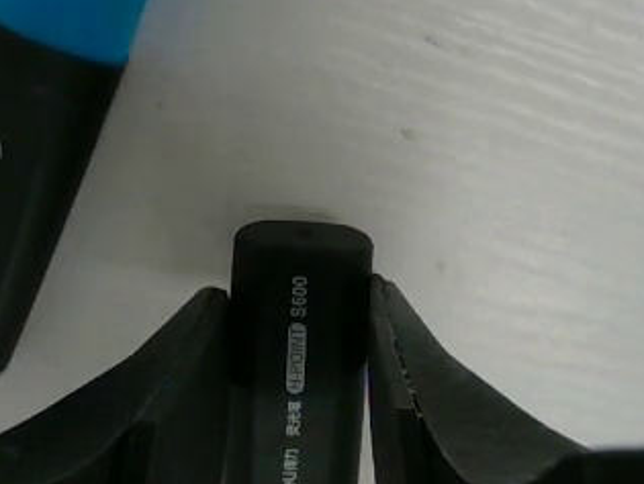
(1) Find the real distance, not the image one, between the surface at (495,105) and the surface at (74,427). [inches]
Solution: Approximately 3.7 inches.
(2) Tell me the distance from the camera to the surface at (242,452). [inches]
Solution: Approximately 5.7 inches.
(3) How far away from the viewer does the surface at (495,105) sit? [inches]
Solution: Maybe 5.7 inches.
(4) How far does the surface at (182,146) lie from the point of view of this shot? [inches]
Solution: 5.9 inches.
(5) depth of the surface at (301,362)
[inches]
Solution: It's about 5.5 inches away.
